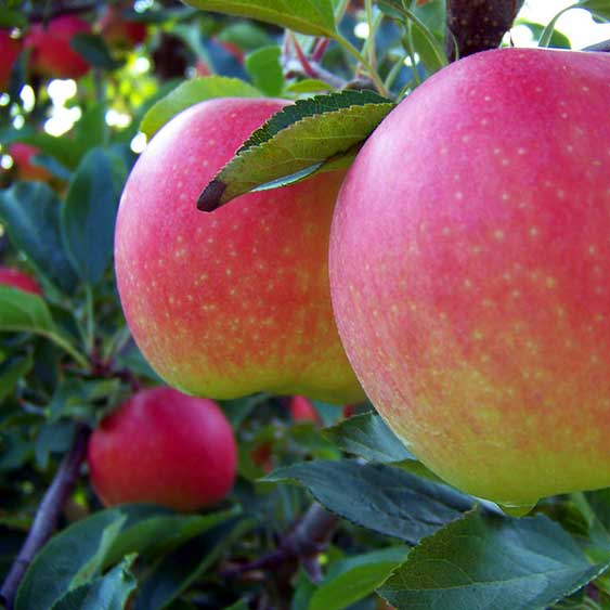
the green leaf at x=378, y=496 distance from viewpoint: 33.0cm
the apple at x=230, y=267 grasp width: 6.8cm
